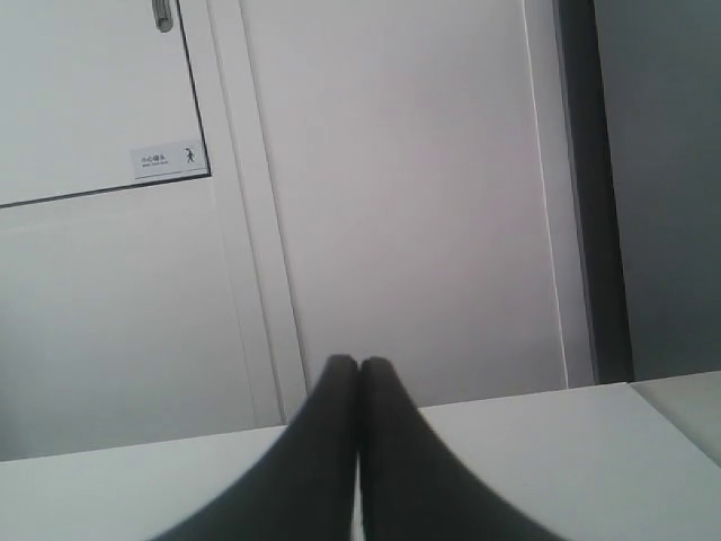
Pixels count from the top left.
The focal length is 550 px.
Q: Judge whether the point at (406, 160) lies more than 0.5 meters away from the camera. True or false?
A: true
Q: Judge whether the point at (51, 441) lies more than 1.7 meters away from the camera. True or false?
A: false
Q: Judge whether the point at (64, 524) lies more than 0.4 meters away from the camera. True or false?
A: true
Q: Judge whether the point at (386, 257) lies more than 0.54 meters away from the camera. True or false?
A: true
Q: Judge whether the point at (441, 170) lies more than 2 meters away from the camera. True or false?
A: false
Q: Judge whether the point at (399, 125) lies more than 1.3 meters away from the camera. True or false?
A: false
